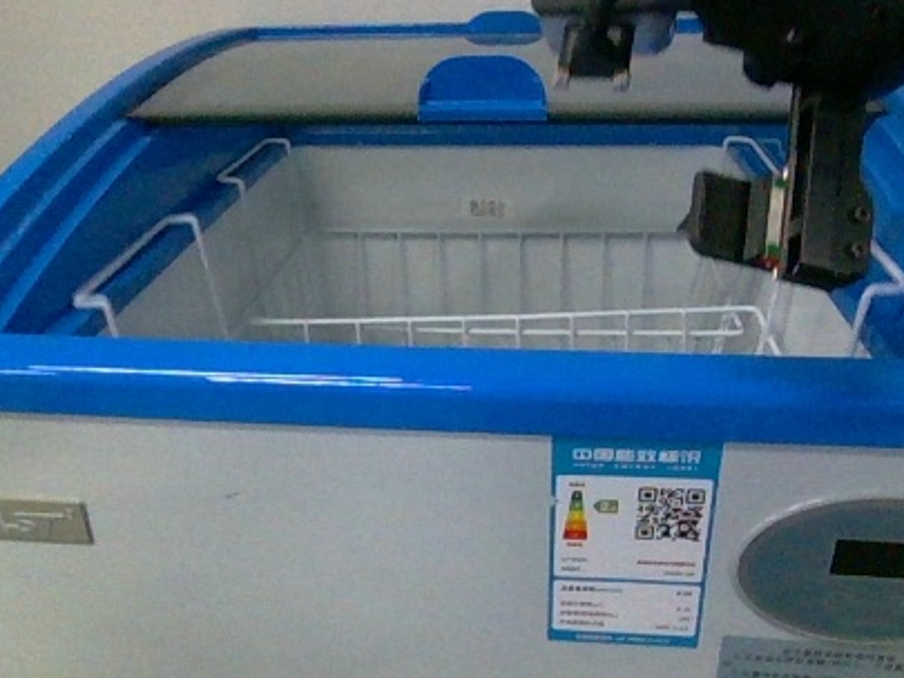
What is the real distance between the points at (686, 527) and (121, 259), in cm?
35.7
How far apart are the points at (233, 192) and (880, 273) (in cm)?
45.8
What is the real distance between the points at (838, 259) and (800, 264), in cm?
1.8
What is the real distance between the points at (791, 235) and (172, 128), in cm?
46.5
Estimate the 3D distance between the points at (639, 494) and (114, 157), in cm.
39.2
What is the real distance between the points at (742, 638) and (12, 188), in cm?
45.4
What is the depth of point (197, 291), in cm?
63.6
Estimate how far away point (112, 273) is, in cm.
51.6
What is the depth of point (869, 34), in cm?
24.6
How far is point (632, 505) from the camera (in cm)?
36.4
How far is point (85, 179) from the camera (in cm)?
52.9
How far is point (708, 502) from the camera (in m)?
0.360
